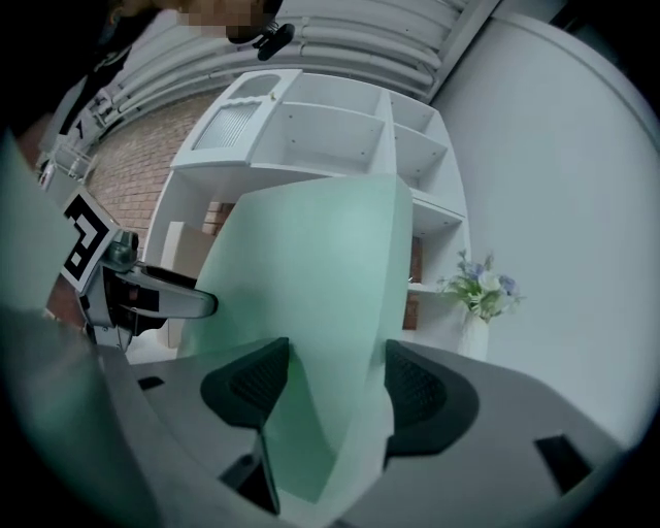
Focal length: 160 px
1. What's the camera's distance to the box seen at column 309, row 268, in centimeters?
I'd estimate 10.6 cm.
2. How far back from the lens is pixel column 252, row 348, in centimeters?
Pixel column 252, row 348 sits about 6.9 cm away.
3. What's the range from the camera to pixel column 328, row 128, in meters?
The depth is 0.497 m.
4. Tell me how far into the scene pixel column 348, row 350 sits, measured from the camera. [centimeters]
8.3 cm.
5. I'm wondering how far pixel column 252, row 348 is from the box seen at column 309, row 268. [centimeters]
It comes to 6.0 cm.
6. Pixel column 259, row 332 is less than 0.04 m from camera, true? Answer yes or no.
no
